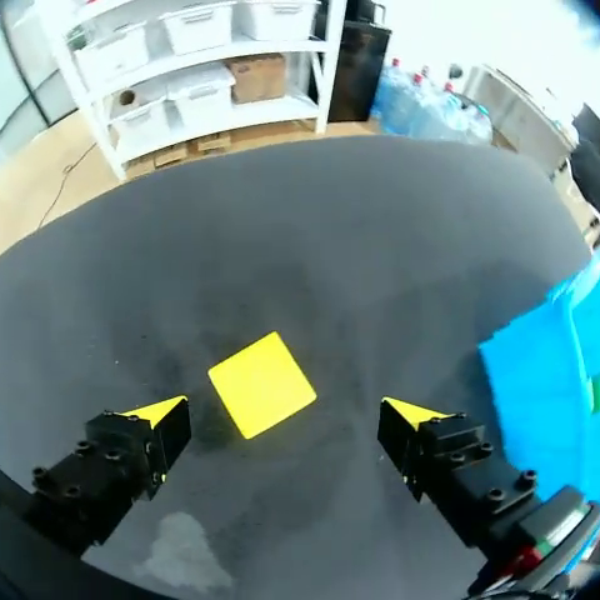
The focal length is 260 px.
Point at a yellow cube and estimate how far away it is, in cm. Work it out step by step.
Pixel: (261, 384)
Endpoints: (241, 351), (282, 419)
Apparent size = sqrt((282 - 241)^2 + (419 - 351)^2) = 79 px
Actual size ≈ 3.2 cm
Depth = focal length * actual size / apparent size = 260 * 3.2 / 79 = 10.5 cm
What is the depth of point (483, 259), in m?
0.16
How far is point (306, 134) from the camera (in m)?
1.23
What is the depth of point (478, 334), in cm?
13.7
